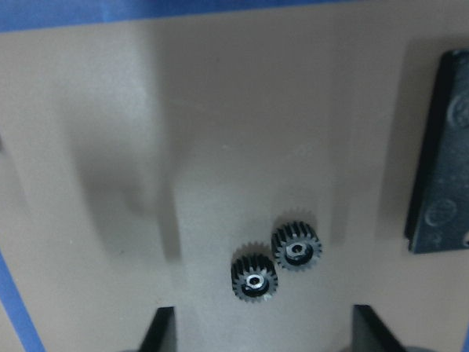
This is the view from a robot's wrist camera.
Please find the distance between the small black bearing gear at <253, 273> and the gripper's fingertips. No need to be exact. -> 2 centimeters.
